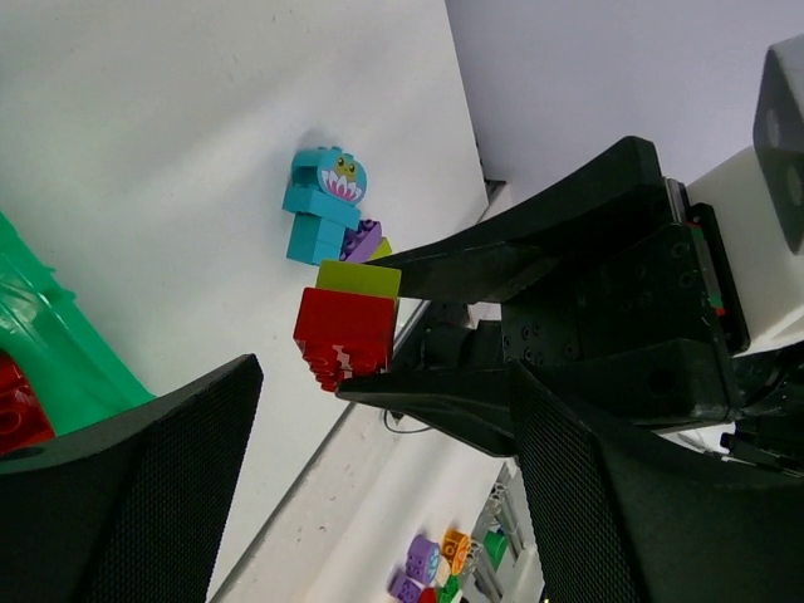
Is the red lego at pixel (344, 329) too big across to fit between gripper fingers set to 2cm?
yes
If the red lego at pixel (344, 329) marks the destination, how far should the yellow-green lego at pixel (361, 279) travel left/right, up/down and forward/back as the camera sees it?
0.4cm to the left; 1.8cm down; 2.1cm back
